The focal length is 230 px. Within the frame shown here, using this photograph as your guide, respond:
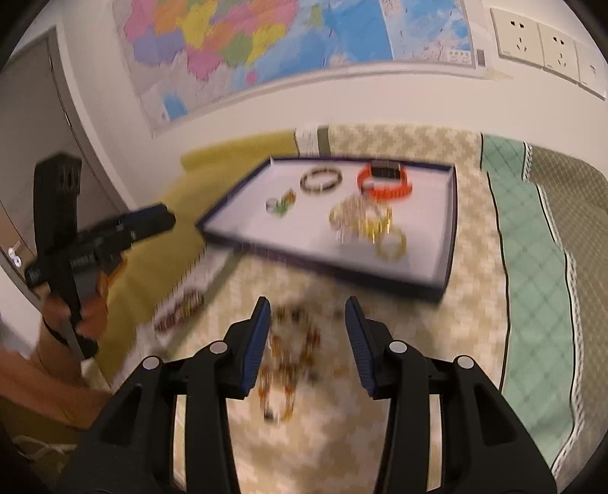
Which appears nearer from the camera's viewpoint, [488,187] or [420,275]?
[420,275]

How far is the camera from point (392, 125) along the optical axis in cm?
33.9

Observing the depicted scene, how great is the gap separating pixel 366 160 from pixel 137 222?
283mm

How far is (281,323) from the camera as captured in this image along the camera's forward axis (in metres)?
0.191

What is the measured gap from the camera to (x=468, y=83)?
8.88 inches

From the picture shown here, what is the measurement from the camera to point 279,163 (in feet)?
1.259

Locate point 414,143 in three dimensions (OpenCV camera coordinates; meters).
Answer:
(0.177, -0.164, 0.327)

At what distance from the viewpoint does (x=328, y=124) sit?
398mm

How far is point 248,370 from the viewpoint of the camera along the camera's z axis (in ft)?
0.232

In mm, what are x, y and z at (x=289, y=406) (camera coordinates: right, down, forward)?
(-12, 116, 138)

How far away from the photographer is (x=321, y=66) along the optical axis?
31.7 centimetres

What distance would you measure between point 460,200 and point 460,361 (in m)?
0.236

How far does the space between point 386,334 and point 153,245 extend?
400 mm

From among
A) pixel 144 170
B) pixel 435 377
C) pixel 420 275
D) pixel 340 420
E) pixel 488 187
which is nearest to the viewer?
pixel 435 377

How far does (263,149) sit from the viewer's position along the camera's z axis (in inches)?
18.49

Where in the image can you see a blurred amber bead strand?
(289, 361)

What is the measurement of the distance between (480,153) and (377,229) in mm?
244

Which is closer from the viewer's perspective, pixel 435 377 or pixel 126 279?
pixel 435 377
